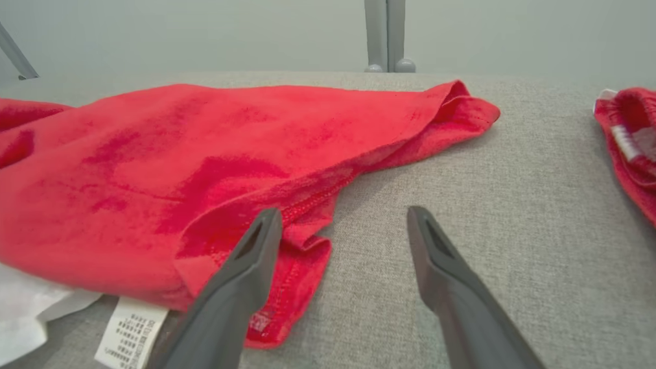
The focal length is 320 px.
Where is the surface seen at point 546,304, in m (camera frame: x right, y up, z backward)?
(0.086, -0.047, -0.121)

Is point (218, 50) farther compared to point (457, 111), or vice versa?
point (218, 50)

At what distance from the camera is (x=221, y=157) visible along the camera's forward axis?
0.542 feet

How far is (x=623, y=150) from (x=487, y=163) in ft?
0.216

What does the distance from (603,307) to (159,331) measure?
0.584ft

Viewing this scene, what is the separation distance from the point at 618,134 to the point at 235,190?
201 millimetres

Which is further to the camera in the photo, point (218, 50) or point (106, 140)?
point (218, 50)

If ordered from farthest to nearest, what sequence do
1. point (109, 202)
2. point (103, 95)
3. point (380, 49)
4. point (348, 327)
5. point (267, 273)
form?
point (380, 49) → point (103, 95) → point (109, 202) → point (348, 327) → point (267, 273)

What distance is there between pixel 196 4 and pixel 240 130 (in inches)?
22.54

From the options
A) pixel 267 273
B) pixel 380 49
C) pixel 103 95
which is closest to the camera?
pixel 267 273

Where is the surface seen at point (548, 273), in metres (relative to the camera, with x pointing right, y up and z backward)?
(0.093, -0.038, -0.130)

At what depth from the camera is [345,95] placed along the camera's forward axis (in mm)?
223

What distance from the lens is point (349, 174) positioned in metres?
0.170

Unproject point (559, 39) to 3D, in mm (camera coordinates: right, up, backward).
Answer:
(378, 237, -508)

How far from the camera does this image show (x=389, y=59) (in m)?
0.604

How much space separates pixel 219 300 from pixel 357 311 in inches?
2.90

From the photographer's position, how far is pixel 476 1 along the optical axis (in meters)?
0.507

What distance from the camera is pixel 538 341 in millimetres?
112

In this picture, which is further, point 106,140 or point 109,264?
point 106,140

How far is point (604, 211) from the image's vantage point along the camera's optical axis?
14.9cm

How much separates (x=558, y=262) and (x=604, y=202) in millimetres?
50

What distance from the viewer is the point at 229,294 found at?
0.072 meters

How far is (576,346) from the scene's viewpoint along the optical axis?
0.110 m
